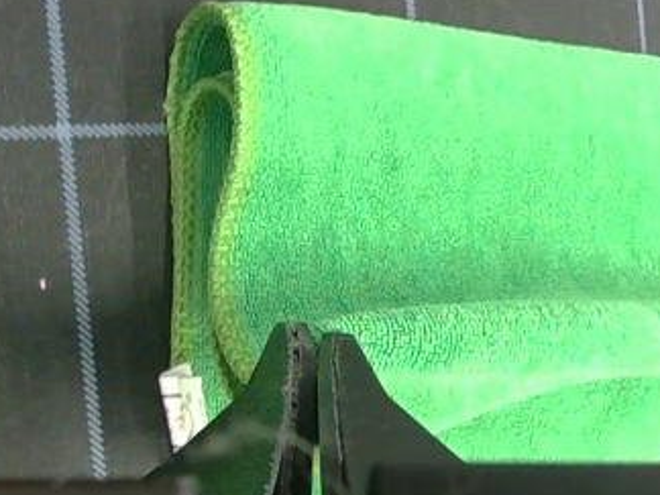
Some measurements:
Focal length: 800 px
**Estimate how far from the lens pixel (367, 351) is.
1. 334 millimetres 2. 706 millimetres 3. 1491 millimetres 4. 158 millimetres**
4.

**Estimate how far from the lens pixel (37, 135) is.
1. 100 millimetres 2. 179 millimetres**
2.

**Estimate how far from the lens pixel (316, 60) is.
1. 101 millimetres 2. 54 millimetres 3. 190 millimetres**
3.

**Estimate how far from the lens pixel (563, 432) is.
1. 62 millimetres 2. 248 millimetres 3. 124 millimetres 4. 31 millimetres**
2.

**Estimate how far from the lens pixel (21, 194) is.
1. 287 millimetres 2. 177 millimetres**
2.

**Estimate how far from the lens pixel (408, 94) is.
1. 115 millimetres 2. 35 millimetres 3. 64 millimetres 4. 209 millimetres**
4.

